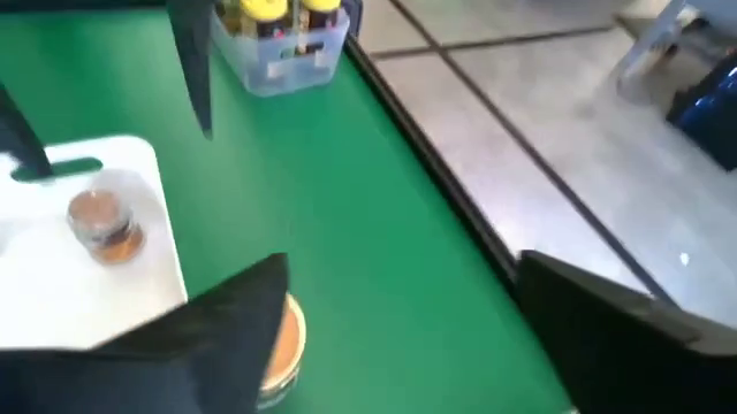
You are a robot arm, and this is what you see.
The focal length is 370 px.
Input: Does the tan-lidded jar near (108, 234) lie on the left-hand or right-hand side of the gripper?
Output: left
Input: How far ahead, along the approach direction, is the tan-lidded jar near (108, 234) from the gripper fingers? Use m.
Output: 0.16 metres
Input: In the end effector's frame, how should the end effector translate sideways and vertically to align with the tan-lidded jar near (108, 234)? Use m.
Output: left by 0.21 metres / down by 0.06 metres
